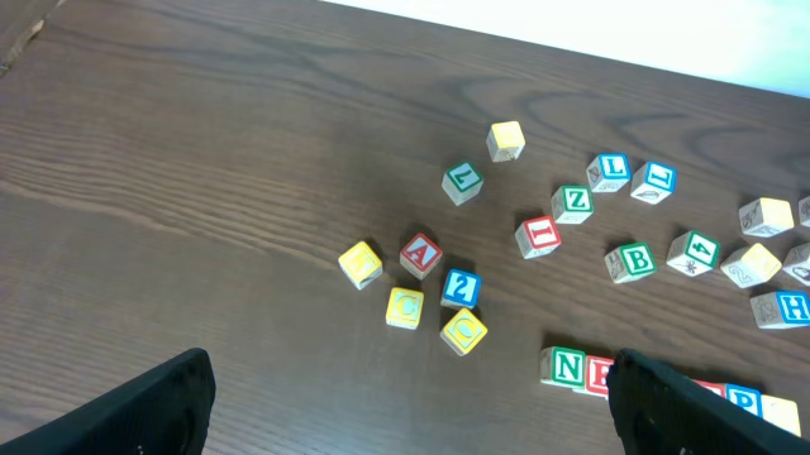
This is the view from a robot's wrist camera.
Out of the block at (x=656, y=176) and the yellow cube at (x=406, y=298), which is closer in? the yellow cube
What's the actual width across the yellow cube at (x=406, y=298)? 28 mm
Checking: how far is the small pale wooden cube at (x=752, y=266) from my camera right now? 394 mm
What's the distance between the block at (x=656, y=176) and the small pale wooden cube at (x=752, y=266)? 122 mm
